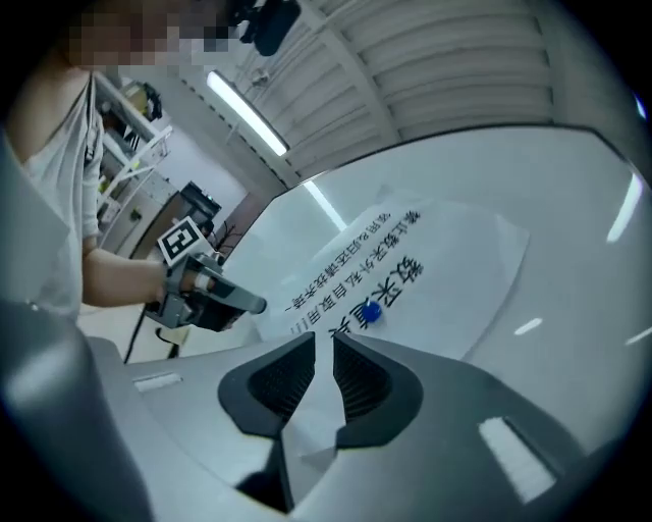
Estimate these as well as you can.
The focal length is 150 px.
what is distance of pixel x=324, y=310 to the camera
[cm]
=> 17.4cm
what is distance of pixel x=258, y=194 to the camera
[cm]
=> 247.5cm
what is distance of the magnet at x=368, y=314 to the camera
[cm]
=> 14.1cm
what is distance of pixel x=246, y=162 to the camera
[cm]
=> 209.1cm
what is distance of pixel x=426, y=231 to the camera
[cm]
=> 15.3cm
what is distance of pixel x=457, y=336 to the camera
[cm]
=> 8.6cm
